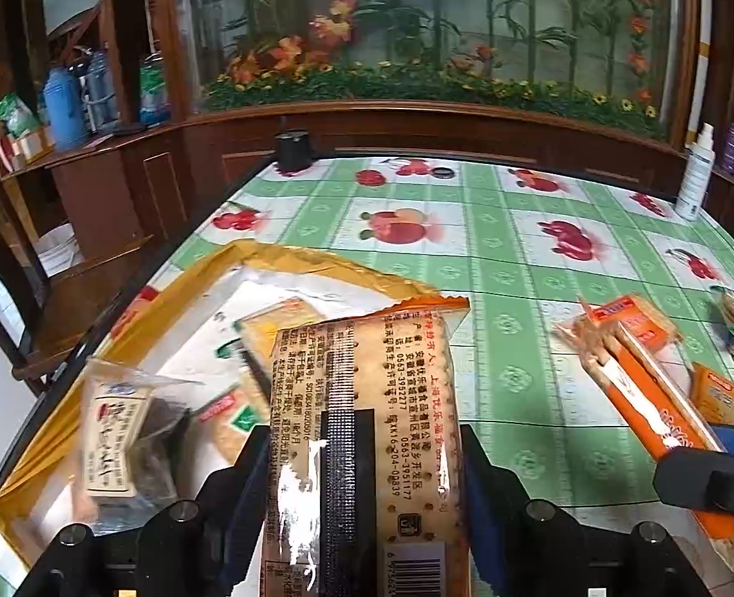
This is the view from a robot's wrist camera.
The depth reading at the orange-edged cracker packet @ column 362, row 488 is 0.091 m.
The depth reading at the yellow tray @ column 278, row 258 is 0.322 m.
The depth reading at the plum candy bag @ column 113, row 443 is 0.146 m.
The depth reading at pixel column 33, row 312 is 0.740 m.
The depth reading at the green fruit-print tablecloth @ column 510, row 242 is 0.411 m.
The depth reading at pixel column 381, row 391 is 0.106 m.
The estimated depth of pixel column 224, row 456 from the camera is 0.201 m.
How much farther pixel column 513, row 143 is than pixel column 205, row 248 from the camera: 0.767 m.
